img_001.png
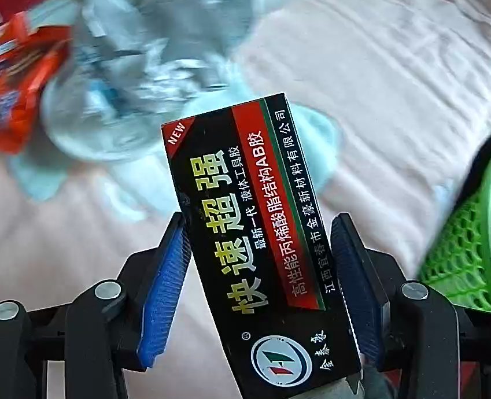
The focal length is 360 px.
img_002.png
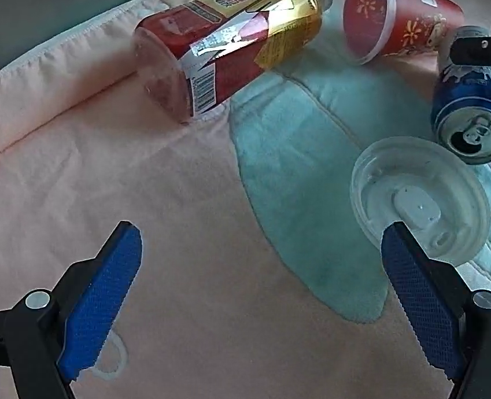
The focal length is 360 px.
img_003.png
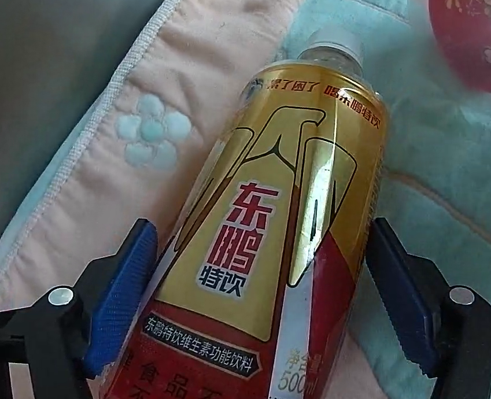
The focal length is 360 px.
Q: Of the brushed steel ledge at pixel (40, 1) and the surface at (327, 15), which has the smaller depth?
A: brushed steel ledge at pixel (40, 1)
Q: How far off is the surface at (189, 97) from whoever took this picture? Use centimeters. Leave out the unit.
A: 18.0
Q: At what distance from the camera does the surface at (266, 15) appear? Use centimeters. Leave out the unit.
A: 19.4
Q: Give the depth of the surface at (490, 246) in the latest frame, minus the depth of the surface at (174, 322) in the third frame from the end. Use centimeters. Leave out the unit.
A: -3.9
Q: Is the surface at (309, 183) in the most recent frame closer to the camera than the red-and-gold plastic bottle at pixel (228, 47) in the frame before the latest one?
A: yes
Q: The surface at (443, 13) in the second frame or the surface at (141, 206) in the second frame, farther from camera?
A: surface at (443, 13) in the second frame
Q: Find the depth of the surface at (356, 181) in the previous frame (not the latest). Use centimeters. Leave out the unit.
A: 20.2
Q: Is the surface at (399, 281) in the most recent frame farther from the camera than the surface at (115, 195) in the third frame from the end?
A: no
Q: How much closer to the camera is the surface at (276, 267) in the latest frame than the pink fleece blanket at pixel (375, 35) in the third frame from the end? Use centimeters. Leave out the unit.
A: 18.0
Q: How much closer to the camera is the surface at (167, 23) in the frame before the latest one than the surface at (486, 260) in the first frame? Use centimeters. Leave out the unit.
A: 5.6
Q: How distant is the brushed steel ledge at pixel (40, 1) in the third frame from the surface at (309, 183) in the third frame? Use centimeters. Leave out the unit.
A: 16.1
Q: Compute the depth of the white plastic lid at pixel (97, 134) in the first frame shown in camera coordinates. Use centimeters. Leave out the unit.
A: 18.8
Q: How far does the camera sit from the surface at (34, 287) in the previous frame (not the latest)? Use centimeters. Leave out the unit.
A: 17.0
